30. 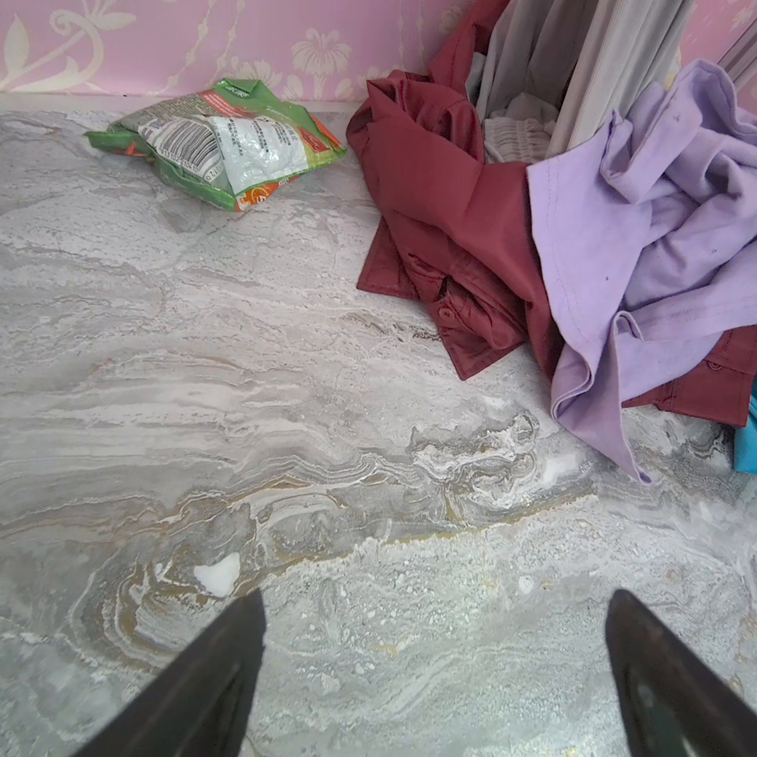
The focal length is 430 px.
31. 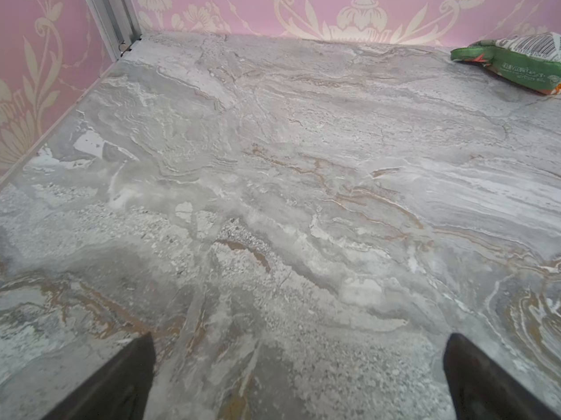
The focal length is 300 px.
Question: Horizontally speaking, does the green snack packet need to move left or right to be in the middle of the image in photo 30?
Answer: Right.

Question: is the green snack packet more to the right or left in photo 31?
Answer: Right.

